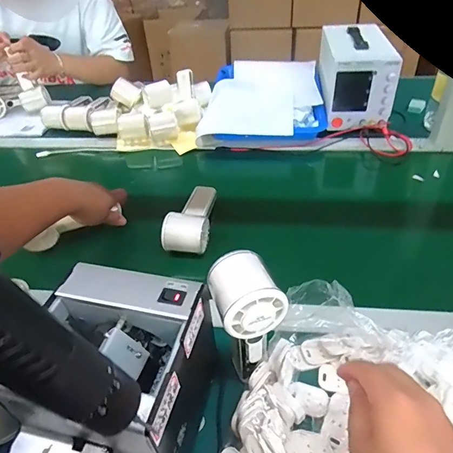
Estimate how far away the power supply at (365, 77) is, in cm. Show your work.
Endpoints: (358, 24), (358, 126)
Real size ≈ 22.2 cm
Size in the image = 126 − 24 = 102 px
Focal length ≈ 380 px
Distance from the camera = focal length × real size / size in the image = 380 × 22.2 / 102 = 82.7 cm
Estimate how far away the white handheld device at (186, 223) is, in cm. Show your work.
Endpoints: (197, 185), (185, 252)
Real size ≈ 10.0 cm
Size in the image = √((197 − 185)² + (252 − 185)²) = 68 px
Distance from the camera = focal length × real size / size in the image = 380 × 10.0 / 68 = 55.9 cm
